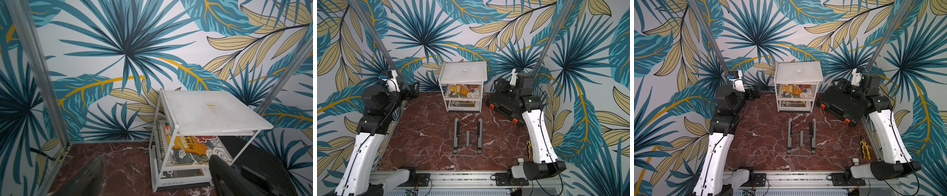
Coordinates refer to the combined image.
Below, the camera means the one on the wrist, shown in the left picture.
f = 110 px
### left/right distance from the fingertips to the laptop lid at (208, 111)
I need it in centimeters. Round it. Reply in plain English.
For the fingers to line up with the laptop lid at (208, 111), the hand should shift 17 centimeters right.

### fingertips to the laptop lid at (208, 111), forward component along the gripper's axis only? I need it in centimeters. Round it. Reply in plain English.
Along the tool axis, the laptop lid at (208, 111) sits beyond the tool tip by 24 centimeters.

